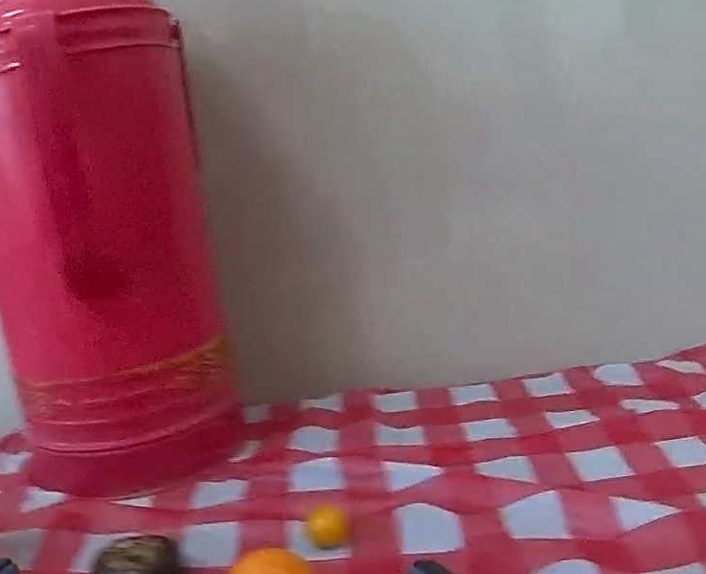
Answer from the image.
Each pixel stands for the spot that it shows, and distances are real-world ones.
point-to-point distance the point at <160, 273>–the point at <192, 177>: 3 in
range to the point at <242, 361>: 21 in
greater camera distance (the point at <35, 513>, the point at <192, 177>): the point at <192, 177>
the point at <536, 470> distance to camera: 15 in
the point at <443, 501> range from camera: 14 in
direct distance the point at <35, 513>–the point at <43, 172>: 8 in
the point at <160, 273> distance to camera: 16 in
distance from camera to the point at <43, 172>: 13 in
